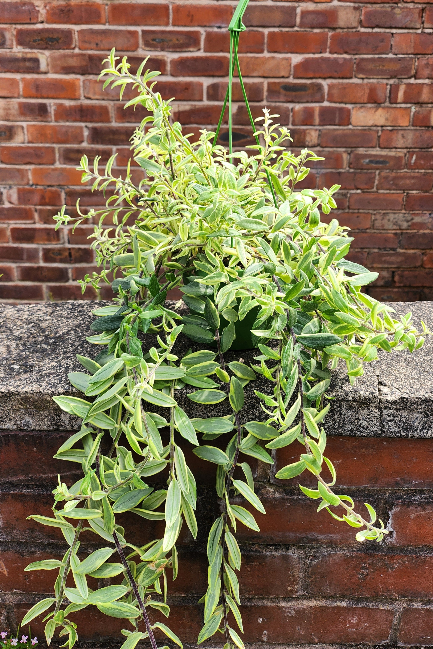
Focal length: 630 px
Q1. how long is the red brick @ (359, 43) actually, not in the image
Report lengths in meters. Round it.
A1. 0.20

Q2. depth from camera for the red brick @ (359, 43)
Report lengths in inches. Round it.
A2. 83

